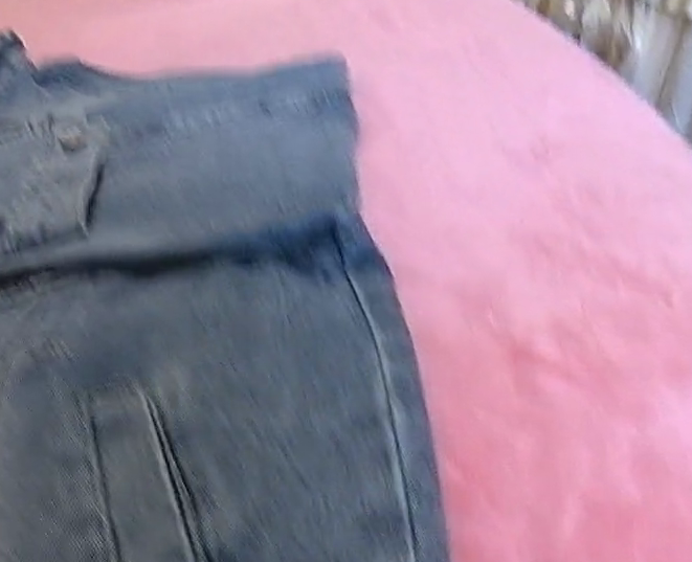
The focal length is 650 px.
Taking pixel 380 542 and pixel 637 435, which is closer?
pixel 380 542

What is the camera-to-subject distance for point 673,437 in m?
0.220

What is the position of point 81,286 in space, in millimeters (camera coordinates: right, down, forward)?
(-117, -1, 270)

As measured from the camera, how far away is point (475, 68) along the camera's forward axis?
48.6 cm

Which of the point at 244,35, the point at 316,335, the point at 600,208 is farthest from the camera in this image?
the point at 244,35

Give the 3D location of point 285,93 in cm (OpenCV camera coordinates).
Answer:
(-3.6, -12.5, 41.0)

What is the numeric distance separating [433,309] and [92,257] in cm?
15.5

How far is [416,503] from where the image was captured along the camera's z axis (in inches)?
7.46

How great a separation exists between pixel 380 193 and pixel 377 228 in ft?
0.105

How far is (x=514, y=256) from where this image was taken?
0.983 feet

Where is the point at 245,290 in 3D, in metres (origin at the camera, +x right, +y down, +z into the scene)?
(-0.041, 0.004, 0.264)

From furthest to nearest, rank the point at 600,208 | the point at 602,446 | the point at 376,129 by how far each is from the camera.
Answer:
the point at 376,129 > the point at 600,208 > the point at 602,446

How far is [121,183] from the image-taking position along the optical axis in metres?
0.338

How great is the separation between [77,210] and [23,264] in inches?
1.75

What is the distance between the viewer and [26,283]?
0.901 feet

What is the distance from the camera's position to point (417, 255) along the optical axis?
0.295 m

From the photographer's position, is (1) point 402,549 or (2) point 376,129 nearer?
(1) point 402,549

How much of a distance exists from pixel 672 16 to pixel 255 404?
1116mm

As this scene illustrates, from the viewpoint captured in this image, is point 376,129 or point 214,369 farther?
point 376,129

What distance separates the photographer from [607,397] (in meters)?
0.234

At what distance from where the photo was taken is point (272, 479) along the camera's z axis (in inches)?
7.64

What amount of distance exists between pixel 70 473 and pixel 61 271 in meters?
0.124

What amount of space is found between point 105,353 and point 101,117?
0.239 m
